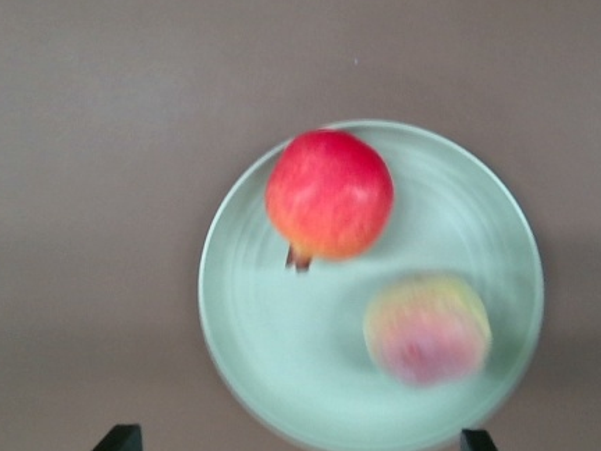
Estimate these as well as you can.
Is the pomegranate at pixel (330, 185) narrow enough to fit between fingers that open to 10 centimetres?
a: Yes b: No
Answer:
a: Yes
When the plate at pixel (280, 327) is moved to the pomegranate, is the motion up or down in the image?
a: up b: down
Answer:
a: up
